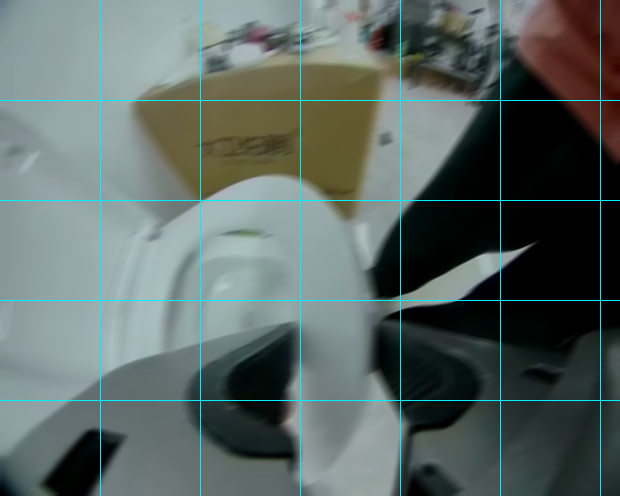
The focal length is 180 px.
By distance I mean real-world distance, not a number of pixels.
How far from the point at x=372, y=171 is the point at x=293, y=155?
It comes to 22.2 inches.
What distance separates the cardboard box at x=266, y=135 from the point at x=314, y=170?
7.4 inches
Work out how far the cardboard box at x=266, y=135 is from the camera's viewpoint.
That's 18.1 inches.
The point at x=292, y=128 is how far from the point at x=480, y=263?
Best guess: 40.6 inches.
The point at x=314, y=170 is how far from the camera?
It's 22.2 inches away.
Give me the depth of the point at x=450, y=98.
The depth is 51.1 inches.
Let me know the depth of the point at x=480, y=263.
Maybe 26.9 inches.
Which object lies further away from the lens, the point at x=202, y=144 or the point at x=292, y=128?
The point at x=202, y=144 lies farther out.
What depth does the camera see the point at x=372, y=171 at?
35.4 inches from the camera.
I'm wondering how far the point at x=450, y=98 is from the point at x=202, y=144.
Just about 99.1 inches.
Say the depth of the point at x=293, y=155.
About 20.5 inches.
